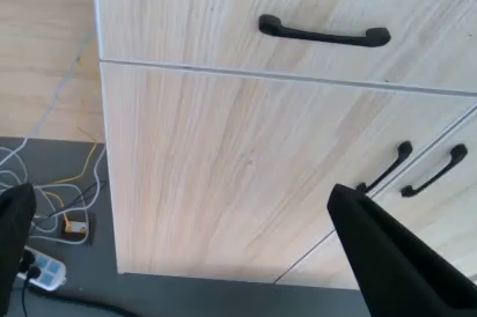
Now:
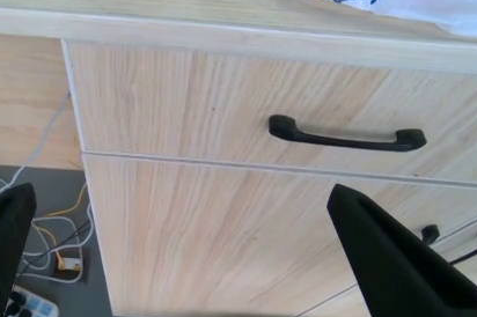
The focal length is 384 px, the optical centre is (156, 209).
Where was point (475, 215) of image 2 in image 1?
[442, 128]
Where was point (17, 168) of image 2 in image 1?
[24, 139]
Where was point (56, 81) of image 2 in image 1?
[64, 47]
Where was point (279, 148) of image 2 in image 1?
[269, 50]
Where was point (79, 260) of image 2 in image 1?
[85, 224]
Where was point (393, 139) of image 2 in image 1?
[363, 35]
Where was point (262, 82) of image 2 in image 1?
out of view
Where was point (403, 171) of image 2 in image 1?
[375, 76]
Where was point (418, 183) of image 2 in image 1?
[389, 89]
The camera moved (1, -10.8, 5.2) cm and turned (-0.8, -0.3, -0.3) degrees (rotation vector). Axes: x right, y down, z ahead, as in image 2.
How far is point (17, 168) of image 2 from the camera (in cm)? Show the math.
In image 1: (24, 139)
Lens distortion: small
Without the rotation = (24, 139) rotated by (0.8, 0.3, 0.3) degrees = (26, 133)
Parallax in y = 133 − 168 = -35 px
Pixels from centre = 133 − 209 = -76 px
Depth = (focal length × move down − pixels from centre × move ahead) ÷ parallax = (384 × (-10.8) − (-76) × 5.2) ÷ (-35) = (-4147.2 − (-395.2)) ÷ (-35) = -3752 ÷ (-35) = 107.2 cm
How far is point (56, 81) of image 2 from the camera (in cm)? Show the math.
In image 1: (64, 47)
Lens distortion: small
Without the rotation = (64, 47) rotated by (0.8, 0.3, 0.3) degrees = (66, 40)
Parallax in y = 40 − 81 = -41 px
Pixels from centre = 40 − 209 = -169 px
Depth = (focal length × move down − pixels from centre × move ahead) ÷ parallax = (384 × (-10.8) − (-169) × 5.2) ÷ (-41) = (-4147.2 − (-878.8)) ÷ (-41) = -3268.4 ÷ (-41) = 79.7 cm
